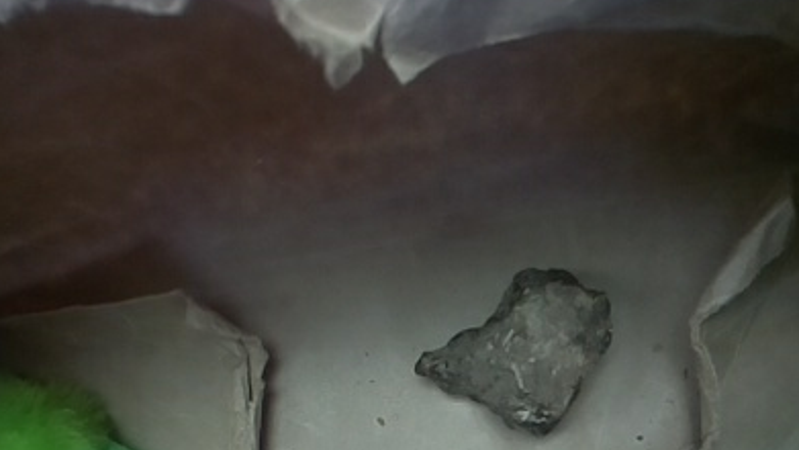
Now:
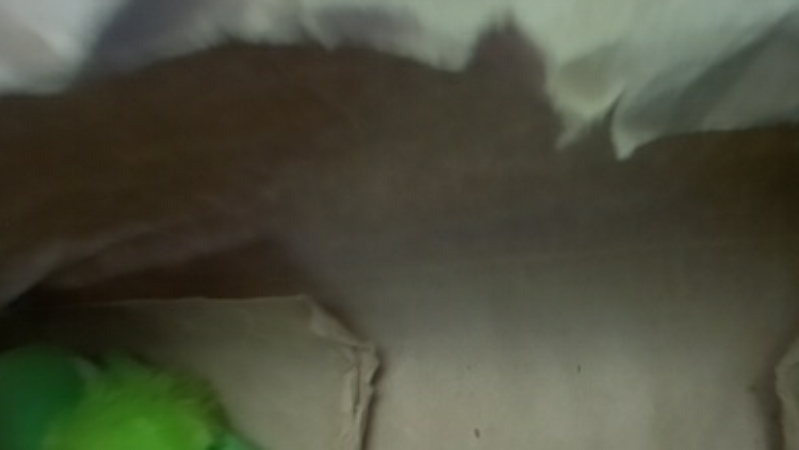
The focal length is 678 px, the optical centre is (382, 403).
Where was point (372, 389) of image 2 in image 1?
[265, 384]
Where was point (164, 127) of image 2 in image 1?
out of view
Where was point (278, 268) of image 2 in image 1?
[162, 271]
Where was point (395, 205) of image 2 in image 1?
[271, 193]
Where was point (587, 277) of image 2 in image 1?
[478, 250]
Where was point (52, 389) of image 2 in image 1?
out of view
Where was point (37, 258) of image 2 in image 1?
out of view
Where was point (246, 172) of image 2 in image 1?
[104, 168]
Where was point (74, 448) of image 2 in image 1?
out of view
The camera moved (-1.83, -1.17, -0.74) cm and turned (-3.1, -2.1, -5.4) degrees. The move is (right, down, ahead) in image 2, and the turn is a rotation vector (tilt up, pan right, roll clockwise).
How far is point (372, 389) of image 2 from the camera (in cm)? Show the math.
In image 1: (265, 384)
Lens distortion: small
Corrected for the turn = (265, 384) rotated by (3.1, 2.1, 5.4) degrees = (294, 338)
Shift in x = 294 - 372 = -78 px
Pixels from centre = 294 - 382 = -88 px
Depth = (focal length * move right - pixels from centre * move ahead) / shift = (678 * (-1.83) - (-88) * (-0.74)) / (-78) = (-1240.74 - 65.12) / (-78) = -1305.86 / (-78) = 16.7 cm
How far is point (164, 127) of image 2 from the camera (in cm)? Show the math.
In image 1: out of view, so can't triangulate
Depth ~ 11.8 cm
